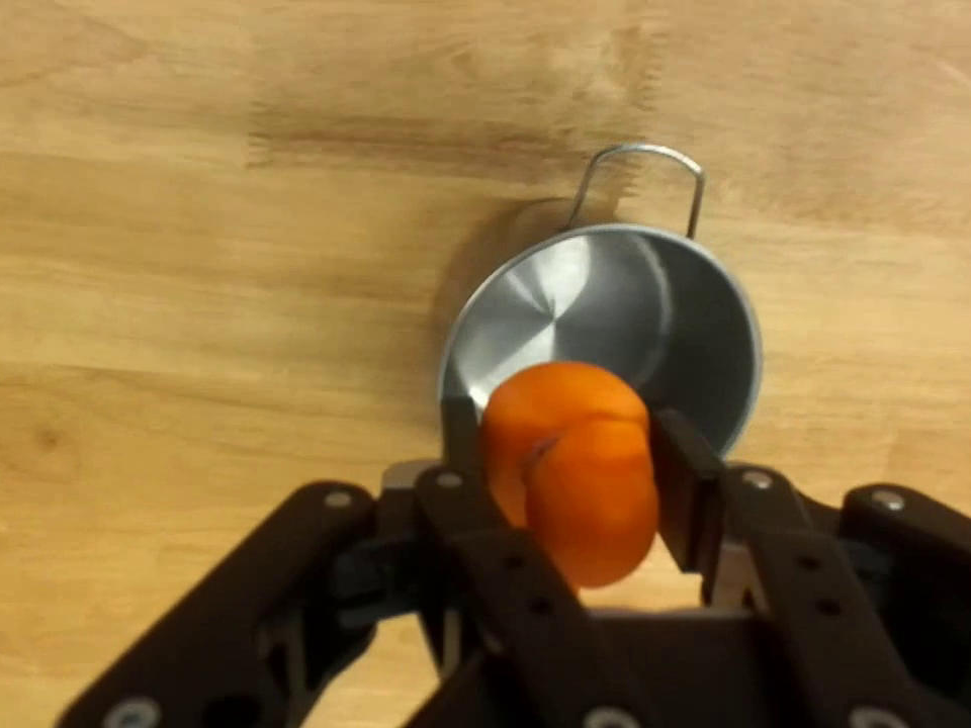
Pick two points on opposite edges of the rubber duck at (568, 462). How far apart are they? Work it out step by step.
Actual span ~ 4.8 cm
Opposite edges: (557, 362), (582, 588)
Span in pixels = sqrt((582 - 557)**2 + (588 - 362)**2) = 227 px
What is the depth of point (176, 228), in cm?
26.5
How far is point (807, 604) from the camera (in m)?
0.088
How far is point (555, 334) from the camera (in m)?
0.271
